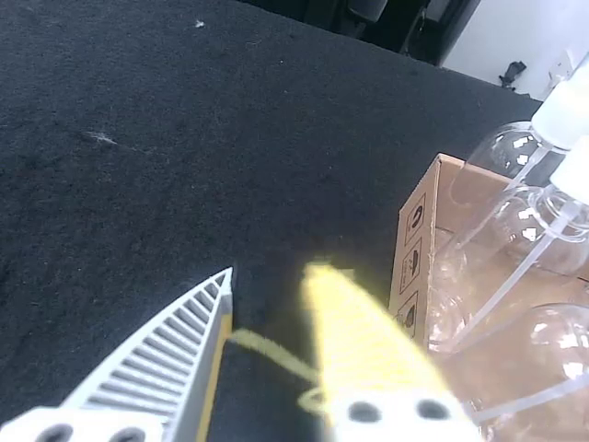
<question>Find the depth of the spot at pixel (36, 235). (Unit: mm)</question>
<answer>202 millimeters</answer>
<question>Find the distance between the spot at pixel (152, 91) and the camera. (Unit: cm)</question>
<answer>28.0 centimeters</answer>
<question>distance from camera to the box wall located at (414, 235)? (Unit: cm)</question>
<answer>22.0 centimeters</answer>
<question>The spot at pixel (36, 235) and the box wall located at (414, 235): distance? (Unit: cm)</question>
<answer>18.8 centimeters</answer>
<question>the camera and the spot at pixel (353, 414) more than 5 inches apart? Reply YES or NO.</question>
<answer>NO</answer>
